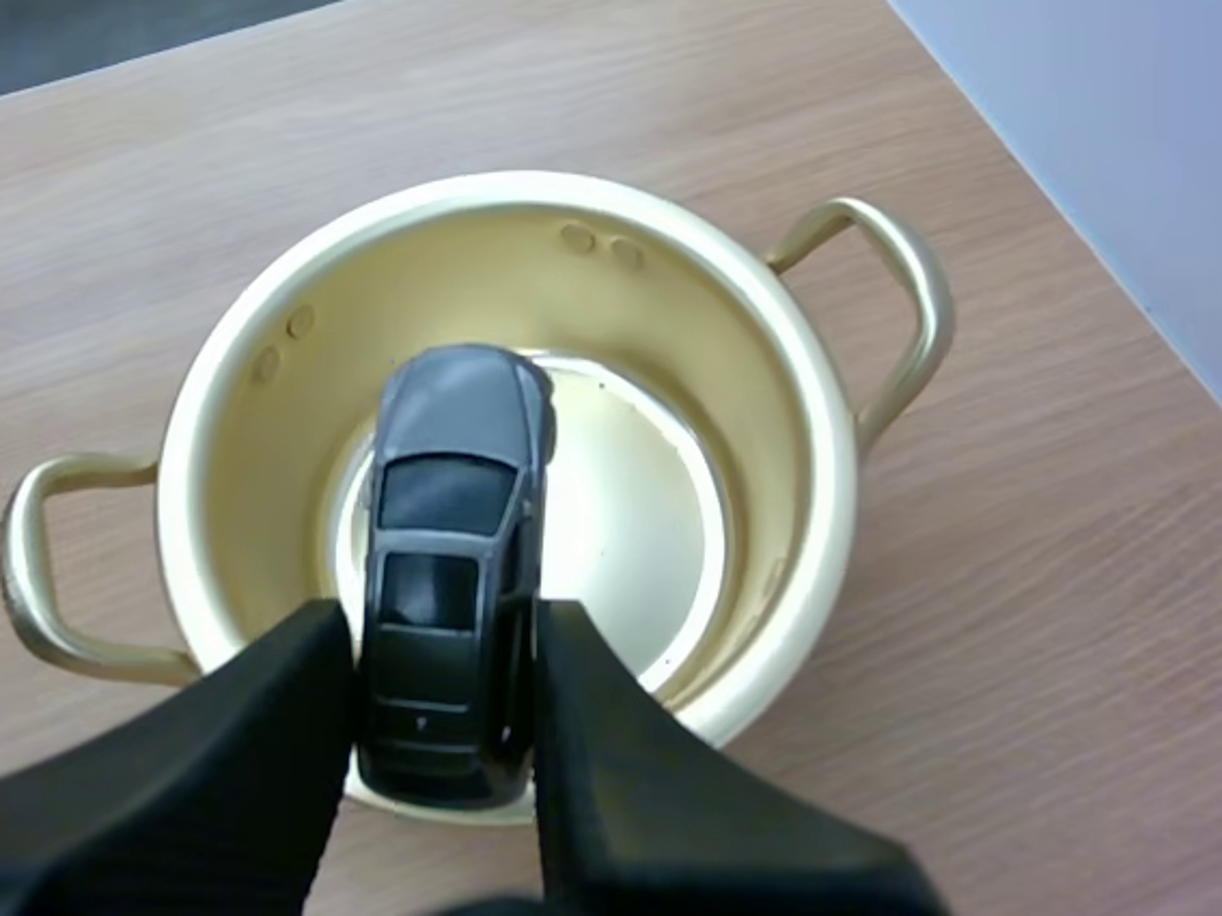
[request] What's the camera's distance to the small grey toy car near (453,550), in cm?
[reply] Roughly 11.0 cm.
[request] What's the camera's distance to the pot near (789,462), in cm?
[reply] Roughly 20.1 cm.
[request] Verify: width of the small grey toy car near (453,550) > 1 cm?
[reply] Yes.
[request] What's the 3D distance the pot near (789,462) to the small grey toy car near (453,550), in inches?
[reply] Roughly 4.6 in.
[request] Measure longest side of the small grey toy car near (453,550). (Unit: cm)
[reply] Roughly 6.3 cm.
